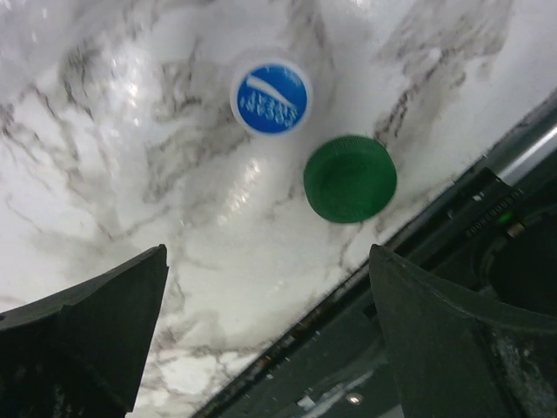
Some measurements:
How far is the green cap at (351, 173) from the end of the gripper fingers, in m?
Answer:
About 0.050m
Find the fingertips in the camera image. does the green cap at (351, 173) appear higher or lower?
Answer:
Higher
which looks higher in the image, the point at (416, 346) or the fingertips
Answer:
The fingertips
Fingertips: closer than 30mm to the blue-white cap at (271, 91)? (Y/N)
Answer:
N
